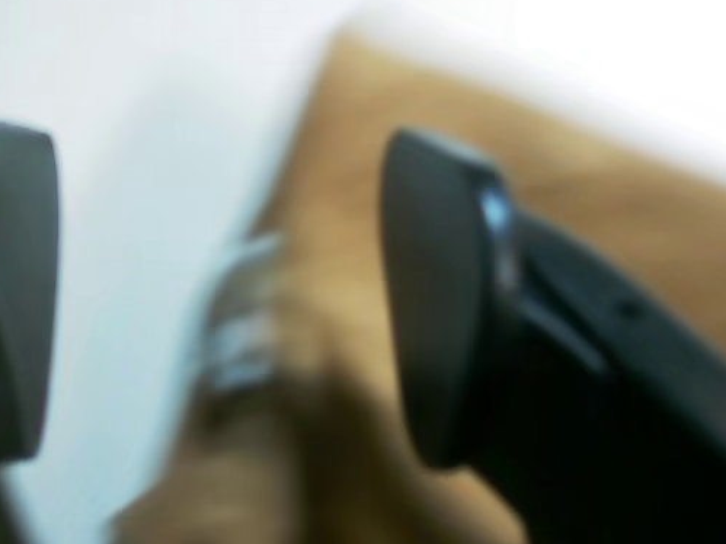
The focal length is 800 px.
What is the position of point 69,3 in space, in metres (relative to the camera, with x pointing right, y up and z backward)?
(-0.094, 0.086, -0.242)

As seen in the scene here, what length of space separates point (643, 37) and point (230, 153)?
0.105m

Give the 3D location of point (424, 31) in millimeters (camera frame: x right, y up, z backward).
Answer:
(15, 63, -214)

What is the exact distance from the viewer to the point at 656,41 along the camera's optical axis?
201 mm

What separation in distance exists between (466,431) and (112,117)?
172 mm

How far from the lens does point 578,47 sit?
204mm

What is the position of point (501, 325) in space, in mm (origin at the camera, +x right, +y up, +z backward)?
(13, -5, -83)

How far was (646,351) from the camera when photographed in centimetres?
7.5

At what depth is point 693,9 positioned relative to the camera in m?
0.201

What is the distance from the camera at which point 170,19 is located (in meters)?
0.232

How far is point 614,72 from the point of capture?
20.1 centimetres

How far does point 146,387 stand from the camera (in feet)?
0.657

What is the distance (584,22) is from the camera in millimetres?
206

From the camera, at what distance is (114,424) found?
0.652 feet
